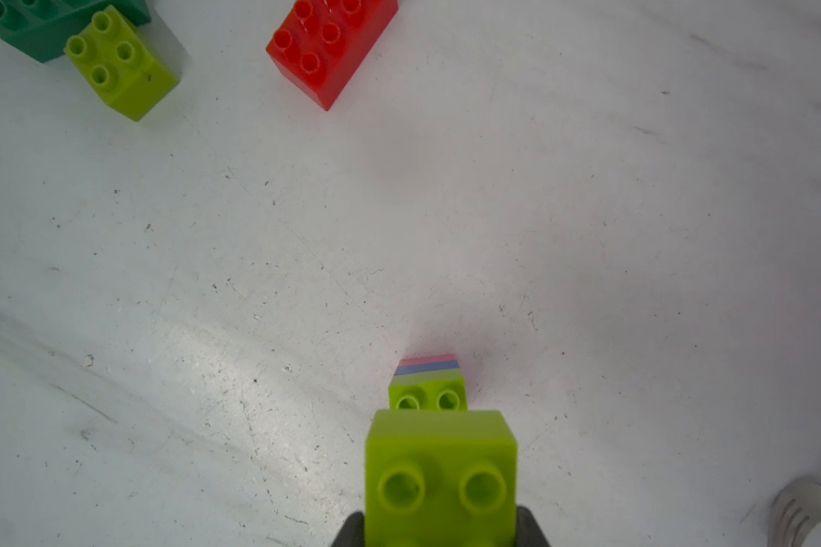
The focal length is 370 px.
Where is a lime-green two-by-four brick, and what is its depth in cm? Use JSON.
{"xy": [127, 74], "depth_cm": 18.3}
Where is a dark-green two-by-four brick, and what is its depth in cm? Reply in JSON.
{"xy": [38, 14], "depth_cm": 17.9}
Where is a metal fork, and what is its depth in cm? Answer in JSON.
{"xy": [805, 502], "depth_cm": 21.4}
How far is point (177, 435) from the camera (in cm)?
21.2
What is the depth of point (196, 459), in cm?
21.3
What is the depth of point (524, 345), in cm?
21.1
